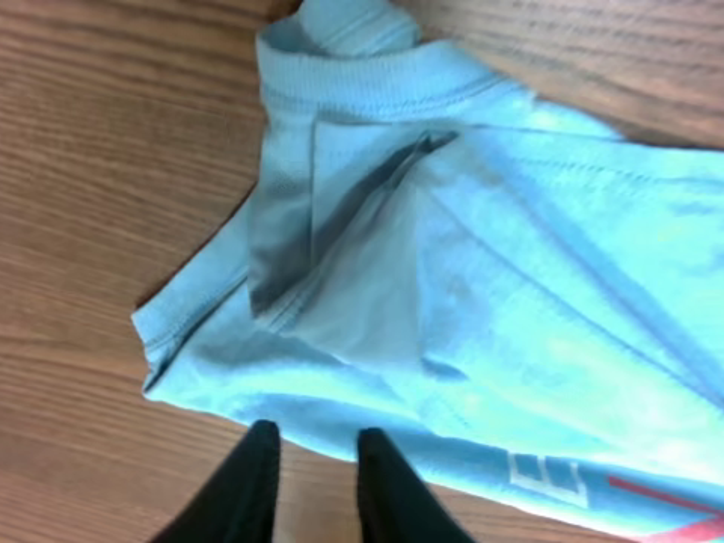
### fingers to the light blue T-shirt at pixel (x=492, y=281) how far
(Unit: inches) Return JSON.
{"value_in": 3.9}

